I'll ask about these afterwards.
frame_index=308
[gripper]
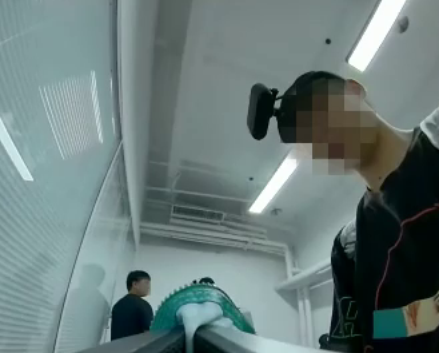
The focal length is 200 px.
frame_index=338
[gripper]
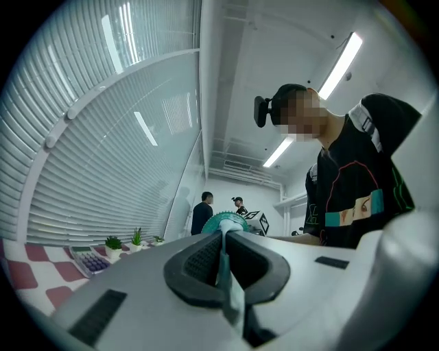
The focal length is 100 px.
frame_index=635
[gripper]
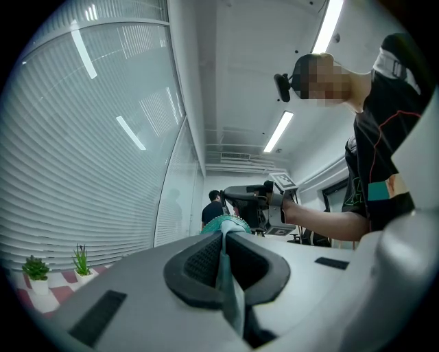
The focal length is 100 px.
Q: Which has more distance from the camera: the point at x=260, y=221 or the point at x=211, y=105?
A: the point at x=211, y=105
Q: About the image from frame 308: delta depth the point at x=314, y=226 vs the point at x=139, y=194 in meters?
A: 0.94 m
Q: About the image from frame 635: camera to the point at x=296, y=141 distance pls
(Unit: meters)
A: 2.67 m
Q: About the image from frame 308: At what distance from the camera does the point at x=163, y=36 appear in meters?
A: 1.95 m
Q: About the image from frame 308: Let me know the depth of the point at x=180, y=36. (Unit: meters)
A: 1.97 m
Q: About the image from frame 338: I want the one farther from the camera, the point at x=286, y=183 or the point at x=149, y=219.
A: the point at x=286, y=183
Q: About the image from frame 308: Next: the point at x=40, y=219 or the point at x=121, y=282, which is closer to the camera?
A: the point at x=40, y=219
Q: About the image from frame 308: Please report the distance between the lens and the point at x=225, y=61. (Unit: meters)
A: 2.12 m
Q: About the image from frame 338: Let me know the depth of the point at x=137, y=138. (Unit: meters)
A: 0.44 m
